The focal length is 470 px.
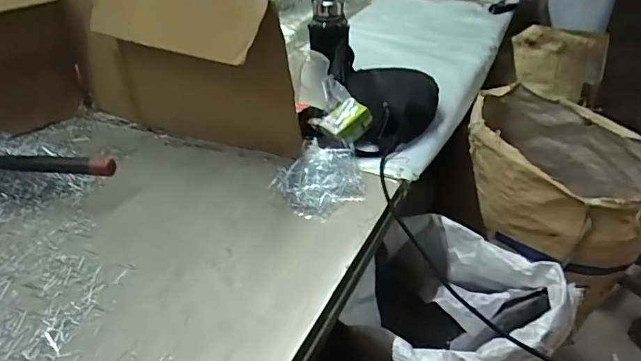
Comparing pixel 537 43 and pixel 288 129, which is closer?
pixel 288 129

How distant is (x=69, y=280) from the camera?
22.14 inches

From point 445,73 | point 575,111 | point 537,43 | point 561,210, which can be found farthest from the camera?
point 537,43

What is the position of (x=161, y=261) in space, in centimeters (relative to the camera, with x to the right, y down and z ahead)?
(-19.8, 10.1, 58.1)

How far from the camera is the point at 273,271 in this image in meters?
0.546

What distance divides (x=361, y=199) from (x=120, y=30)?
1.467ft

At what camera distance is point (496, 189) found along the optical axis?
2.913ft

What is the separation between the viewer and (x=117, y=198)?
693mm

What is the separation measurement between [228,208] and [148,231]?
10.9cm

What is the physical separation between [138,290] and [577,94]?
1648 mm

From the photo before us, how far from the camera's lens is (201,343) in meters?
0.471

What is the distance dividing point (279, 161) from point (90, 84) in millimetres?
482

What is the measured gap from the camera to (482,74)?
4.073ft

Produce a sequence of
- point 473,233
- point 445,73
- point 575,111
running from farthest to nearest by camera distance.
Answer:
1. point 445,73
2. point 575,111
3. point 473,233

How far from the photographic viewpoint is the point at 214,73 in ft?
2.358

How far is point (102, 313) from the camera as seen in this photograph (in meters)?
0.514

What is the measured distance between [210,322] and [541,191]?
617 millimetres

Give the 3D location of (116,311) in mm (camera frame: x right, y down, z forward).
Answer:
(-226, 145, 516)

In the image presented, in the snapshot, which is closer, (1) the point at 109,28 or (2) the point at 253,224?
(2) the point at 253,224

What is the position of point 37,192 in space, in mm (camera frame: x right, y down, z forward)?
(-431, 19, 712)

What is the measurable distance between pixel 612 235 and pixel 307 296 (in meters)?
0.586

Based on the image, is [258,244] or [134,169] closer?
[258,244]

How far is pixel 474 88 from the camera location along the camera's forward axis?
127.0cm
